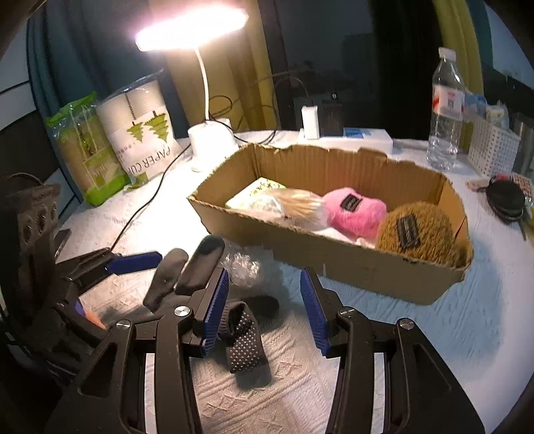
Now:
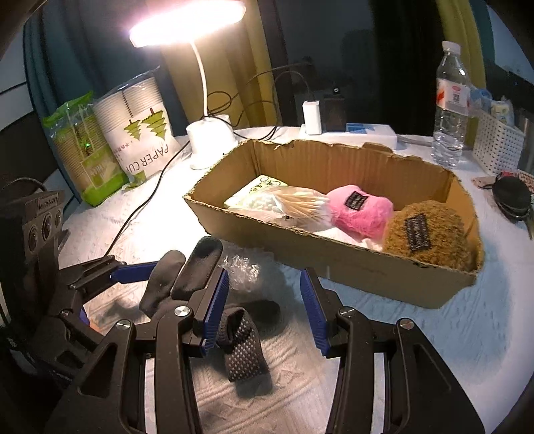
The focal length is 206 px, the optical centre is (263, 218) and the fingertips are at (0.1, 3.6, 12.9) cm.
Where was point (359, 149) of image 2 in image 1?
[354, 154]
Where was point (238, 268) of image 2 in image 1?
[239, 265]
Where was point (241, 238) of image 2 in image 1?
[242, 237]
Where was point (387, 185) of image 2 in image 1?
[382, 188]
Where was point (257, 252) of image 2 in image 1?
[257, 250]
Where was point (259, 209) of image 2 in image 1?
[259, 210]
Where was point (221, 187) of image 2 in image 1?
[223, 190]
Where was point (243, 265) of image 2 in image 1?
[244, 262]
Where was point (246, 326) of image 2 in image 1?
[247, 319]
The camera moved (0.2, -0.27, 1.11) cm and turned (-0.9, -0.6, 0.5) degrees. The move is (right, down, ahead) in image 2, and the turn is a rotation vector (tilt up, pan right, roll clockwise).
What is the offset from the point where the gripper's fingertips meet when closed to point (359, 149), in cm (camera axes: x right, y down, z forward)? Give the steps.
Same point in image 1: (354, 154)
Lens distortion: too large to triangulate
Depth by eye ≈ 19.5 cm
Right of the camera ≈ 10.2 cm
Down from the camera ≈ -7.4 cm
From the fingertips = (right, down, depth) − fingertips = (10.2, -7.4, 19.5) − (0.1, 3.6, 12.9) = (10.1, -11.0, 6.6) cm
If I closed now, would that point be between the fingertips? no
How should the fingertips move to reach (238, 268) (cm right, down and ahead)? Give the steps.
Same point in image 1: (239, 265)
Lens distortion: small
Without the rotation = (239, 265) rotated by (0.9, 0.6, -0.5) degrees = (242, 262)
Shift in y = 262 − 268 = -6 px, too small to triangulate
Depth by eye ≈ 15.7 cm
Right of the camera = (x − centre x) × depth / focal length = (238 − 263) × 15.7 / 206 = -1.9 cm
Down from the camera = (y − centre y) × depth / focal length = (268 − 218) × 15.7 / 206 = 3.8 cm
From the fingertips = (right, down, depth) − fingertips = (-1.9, 3.8, 15.7) − (0.1, 3.6, 12.9) = (-2.0, 0.2, 2.8) cm
If I closed now, would that point be between the fingertips? no
